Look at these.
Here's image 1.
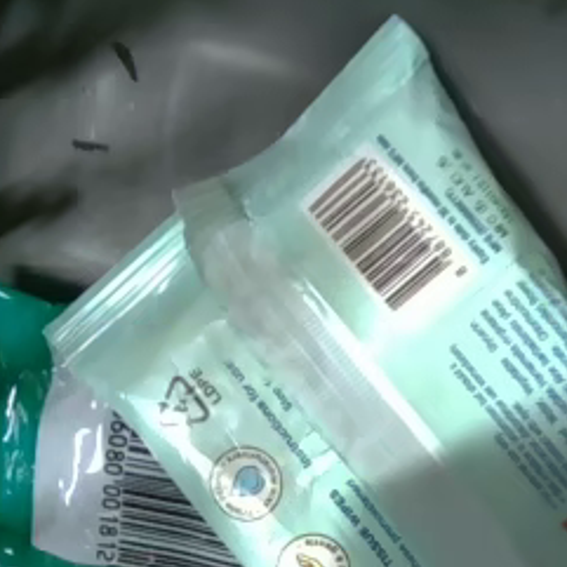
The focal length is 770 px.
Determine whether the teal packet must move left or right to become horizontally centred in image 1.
left
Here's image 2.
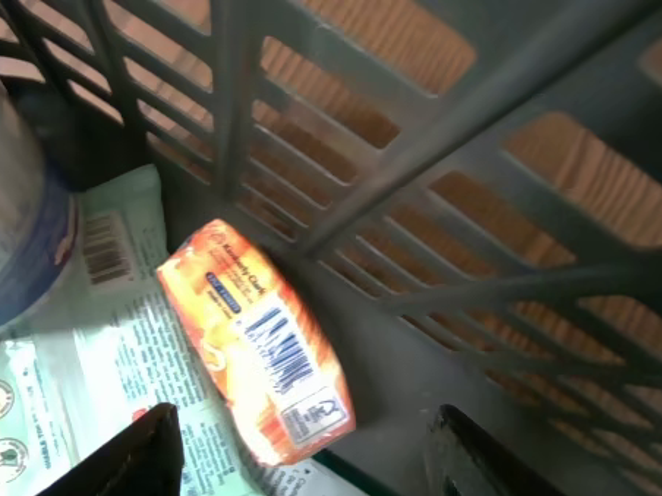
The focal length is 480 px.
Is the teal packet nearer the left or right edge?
left
